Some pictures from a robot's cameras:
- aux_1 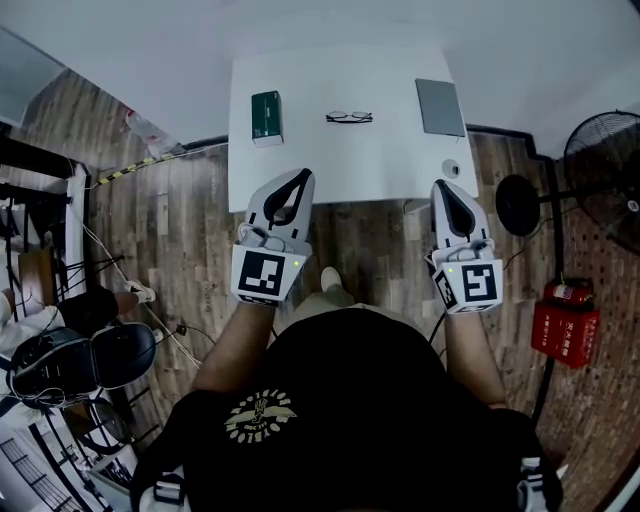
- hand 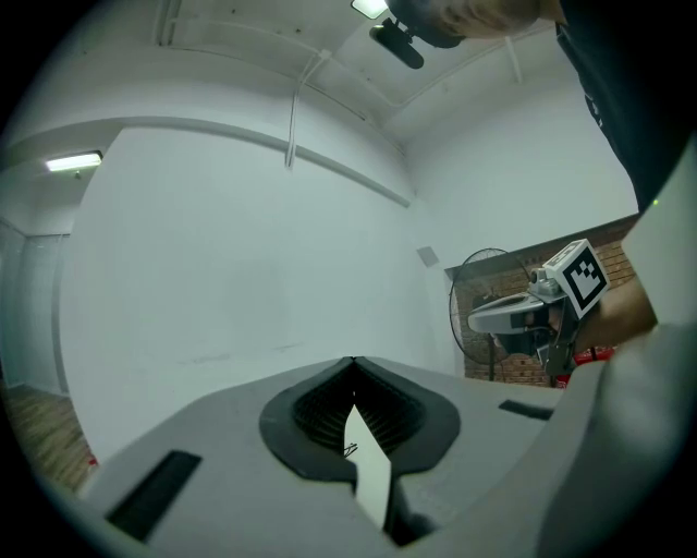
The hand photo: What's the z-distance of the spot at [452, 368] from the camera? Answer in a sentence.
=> From the lens, the spot at [452, 368] is about 1.29 m away.
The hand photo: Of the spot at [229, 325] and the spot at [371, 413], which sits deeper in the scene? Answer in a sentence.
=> Between the spot at [229, 325] and the spot at [371, 413], the more distant from the lens is the spot at [229, 325].
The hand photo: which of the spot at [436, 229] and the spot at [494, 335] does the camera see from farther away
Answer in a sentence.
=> Of the spot at [436, 229] and the spot at [494, 335], the one sitting further away is the spot at [436, 229].
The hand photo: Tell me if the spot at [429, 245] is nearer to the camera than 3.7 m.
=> yes
